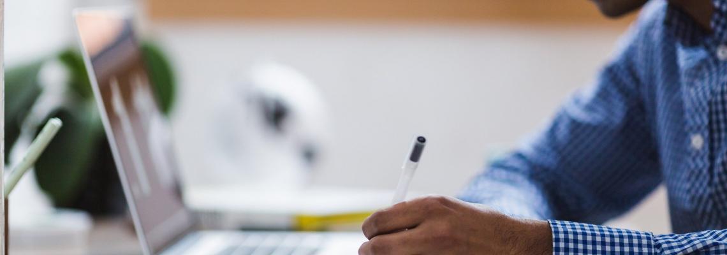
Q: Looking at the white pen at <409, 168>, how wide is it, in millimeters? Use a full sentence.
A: Edge to edge, the white pen at <409, 168> spans 11 mm.
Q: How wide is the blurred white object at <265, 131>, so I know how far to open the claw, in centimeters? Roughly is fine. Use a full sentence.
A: The width of the blurred white object at <265, 131> is 16 cm.
